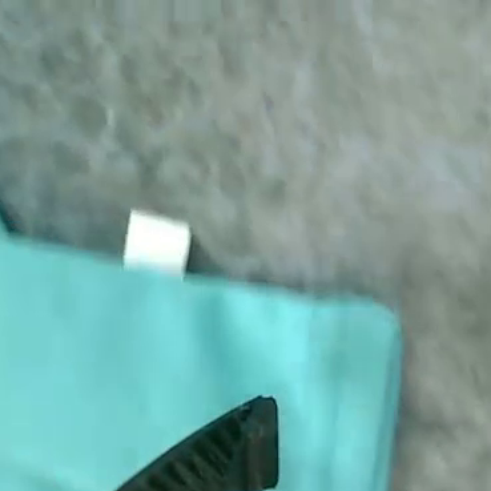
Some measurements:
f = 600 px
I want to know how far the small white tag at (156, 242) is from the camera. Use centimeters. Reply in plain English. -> The range from the camera to the small white tag at (156, 242) is 13.6 cm.
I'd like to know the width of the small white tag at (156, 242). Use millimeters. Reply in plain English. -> Side to side, the width of the small white tag at (156, 242) is about 15 mm.
